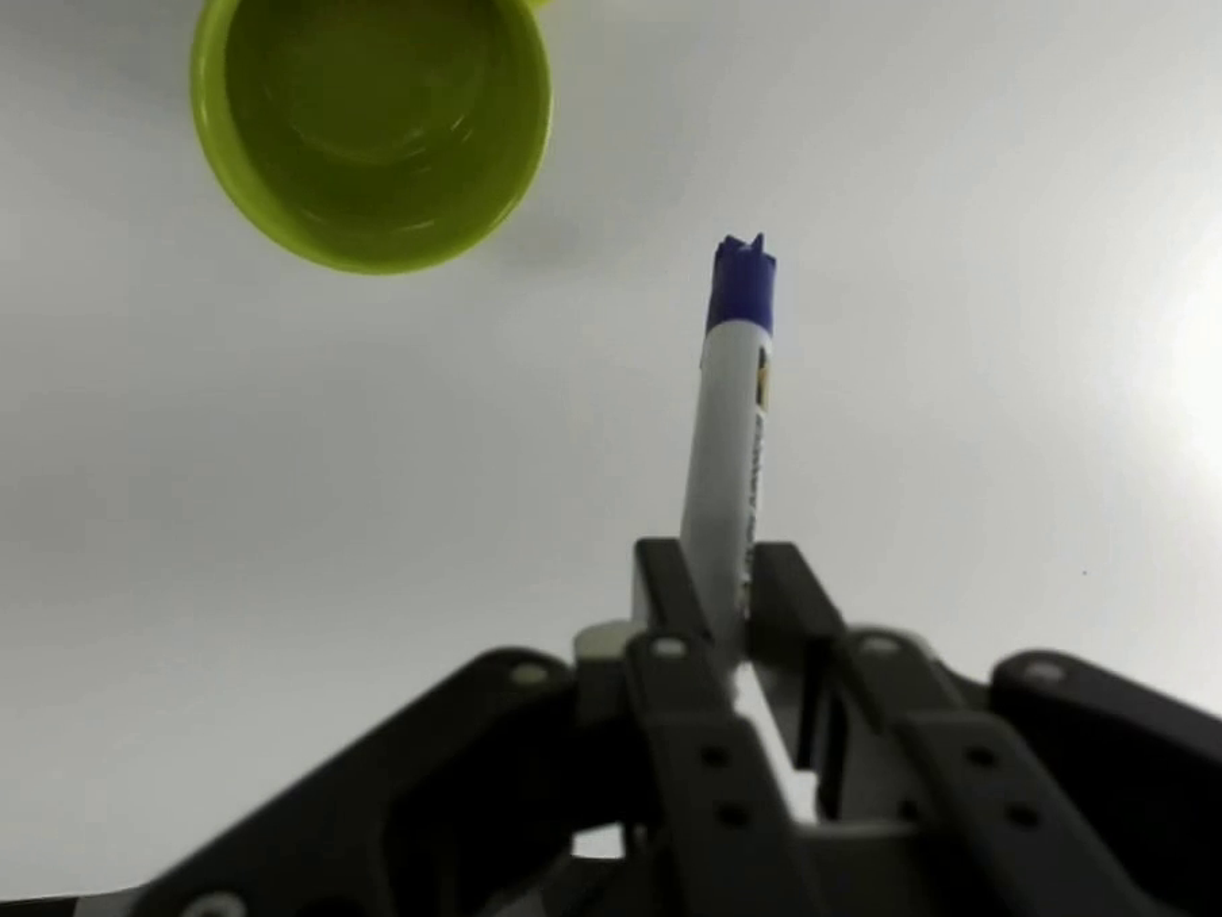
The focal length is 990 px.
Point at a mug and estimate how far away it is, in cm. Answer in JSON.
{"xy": [371, 225], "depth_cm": 27.4}
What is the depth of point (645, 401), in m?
0.395
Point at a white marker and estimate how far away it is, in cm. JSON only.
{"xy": [722, 433], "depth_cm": 18.4}
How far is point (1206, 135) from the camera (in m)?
0.369
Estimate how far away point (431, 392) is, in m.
0.379
